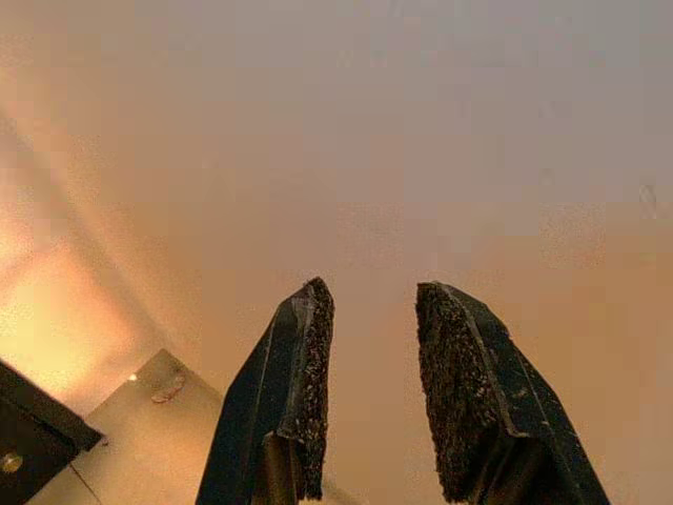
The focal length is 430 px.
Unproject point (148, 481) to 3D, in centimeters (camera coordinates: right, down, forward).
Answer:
(-36.1, 44.3, 80.0)

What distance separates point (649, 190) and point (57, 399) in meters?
1.043

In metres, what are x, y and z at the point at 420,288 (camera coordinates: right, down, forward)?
(0.021, 0.011, 0.111)

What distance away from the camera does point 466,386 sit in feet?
0.257

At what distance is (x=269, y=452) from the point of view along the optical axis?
6.6 centimetres

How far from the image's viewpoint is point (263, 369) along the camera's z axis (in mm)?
77

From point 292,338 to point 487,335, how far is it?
37 millimetres

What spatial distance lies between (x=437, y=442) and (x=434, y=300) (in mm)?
31

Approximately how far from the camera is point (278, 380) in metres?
0.074

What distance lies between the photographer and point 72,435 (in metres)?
0.796

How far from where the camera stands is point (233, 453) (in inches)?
2.57

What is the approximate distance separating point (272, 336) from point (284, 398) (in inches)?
0.57

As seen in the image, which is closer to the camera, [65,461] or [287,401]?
[287,401]

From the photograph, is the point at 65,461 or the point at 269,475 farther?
the point at 65,461

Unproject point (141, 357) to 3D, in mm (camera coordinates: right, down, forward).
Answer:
(-421, 233, 900)

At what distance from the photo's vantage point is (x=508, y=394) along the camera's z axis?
7.1cm

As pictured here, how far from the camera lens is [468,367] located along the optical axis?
7.9cm

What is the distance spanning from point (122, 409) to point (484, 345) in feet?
3.195

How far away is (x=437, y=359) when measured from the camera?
96mm
